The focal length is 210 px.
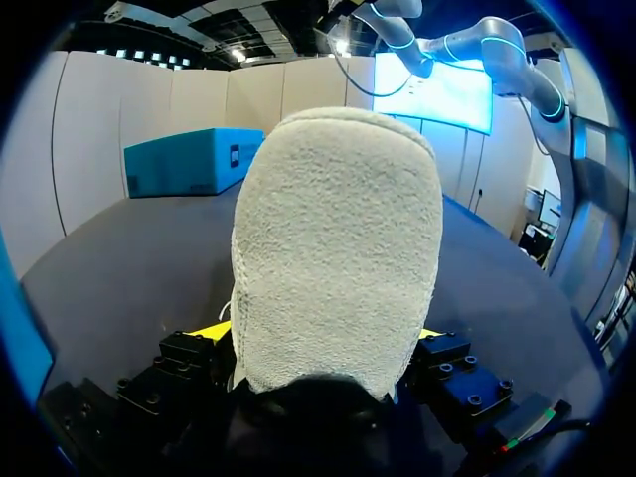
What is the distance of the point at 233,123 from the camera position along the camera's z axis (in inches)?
85.83

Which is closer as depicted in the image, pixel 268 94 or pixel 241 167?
pixel 241 167

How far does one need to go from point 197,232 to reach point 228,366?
0.223 metres

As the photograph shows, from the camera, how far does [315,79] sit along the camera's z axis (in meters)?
1.763

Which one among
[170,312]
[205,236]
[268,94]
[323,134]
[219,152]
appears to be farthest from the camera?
[268,94]

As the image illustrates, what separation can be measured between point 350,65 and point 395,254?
2.462 meters

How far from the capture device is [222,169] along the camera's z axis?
0.399 m

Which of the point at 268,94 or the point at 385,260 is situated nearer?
the point at 385,260

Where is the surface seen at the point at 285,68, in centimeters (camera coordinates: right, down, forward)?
(-34.7, -199.7, 175.9)

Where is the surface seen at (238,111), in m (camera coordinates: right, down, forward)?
(-0.951, -1.620, 2.096)

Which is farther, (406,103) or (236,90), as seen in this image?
(236,90)

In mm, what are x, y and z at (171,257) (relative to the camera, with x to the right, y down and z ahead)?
(-160, 16, 192)

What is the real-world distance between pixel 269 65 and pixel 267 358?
9.142 ft

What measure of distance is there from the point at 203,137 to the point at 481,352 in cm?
50.8

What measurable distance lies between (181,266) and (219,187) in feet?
0.875

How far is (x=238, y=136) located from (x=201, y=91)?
7.744 ft

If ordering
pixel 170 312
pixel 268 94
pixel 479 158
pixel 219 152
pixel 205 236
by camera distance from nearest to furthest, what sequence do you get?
pixel 170 312, pixel 205 236, pixel 219 152, pixel 479 158, pixel 268 94

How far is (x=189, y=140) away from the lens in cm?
33.1

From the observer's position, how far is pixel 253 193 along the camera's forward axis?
0.049 meters

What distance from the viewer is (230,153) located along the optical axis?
0.423 meters

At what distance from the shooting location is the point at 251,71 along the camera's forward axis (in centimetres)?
183.0

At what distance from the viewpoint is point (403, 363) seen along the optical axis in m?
0.057

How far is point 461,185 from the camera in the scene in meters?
1.862
